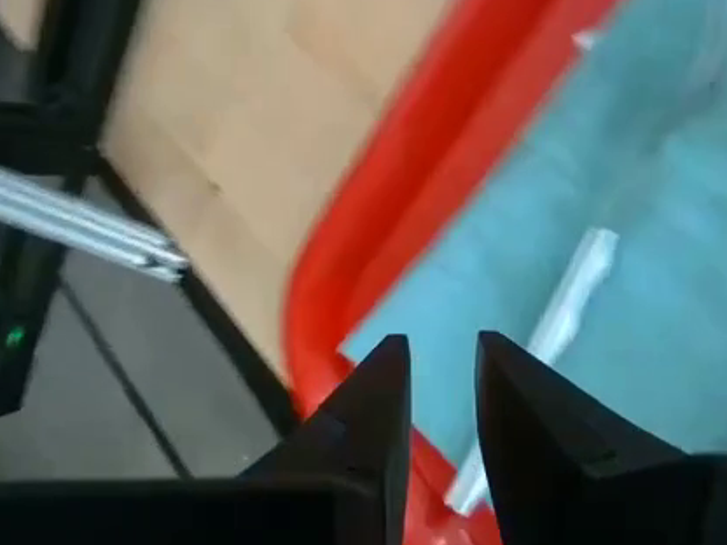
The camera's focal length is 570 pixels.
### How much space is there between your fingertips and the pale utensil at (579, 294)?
8.8 centimetres

